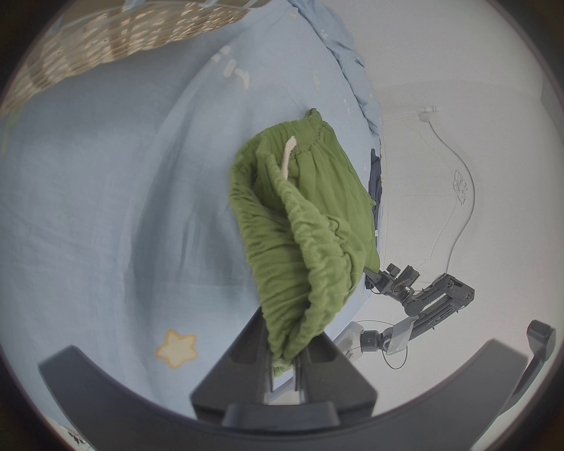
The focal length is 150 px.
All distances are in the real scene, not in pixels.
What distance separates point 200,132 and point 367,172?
2.057 feet

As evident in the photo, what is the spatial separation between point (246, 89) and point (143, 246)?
0.16 metres

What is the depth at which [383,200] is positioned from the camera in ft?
3.01

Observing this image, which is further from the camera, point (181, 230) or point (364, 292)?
point (364, 292)

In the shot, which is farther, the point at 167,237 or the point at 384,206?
the point at 384,206

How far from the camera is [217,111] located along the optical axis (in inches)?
3.87

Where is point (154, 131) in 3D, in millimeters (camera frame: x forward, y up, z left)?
(68, 59, 80)

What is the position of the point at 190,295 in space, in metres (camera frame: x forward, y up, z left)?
(0.092, -0.050, 0.065)

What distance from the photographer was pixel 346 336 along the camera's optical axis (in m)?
0.43

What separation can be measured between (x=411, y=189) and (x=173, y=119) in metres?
1.19

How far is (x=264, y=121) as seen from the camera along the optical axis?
0.14 metres

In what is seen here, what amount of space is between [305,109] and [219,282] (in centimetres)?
25.0

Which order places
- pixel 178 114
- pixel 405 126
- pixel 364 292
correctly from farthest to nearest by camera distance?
1. pixel 405 126
2. pixel 364 292
3. pixel 178 114

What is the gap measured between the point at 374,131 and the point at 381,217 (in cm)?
52.7

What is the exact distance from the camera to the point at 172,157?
0.262ft

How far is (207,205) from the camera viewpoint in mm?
102

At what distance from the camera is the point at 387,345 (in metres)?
0.37

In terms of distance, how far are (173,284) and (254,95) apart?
180 mm

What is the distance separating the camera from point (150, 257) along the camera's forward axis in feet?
0.24

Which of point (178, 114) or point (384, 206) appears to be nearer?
point (178, 114)

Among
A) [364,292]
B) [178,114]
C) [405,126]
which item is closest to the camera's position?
[178,114]

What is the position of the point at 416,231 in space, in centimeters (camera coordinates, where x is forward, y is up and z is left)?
(74.8, -3.4, -82.6)

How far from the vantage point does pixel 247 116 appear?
12.0 centimetres
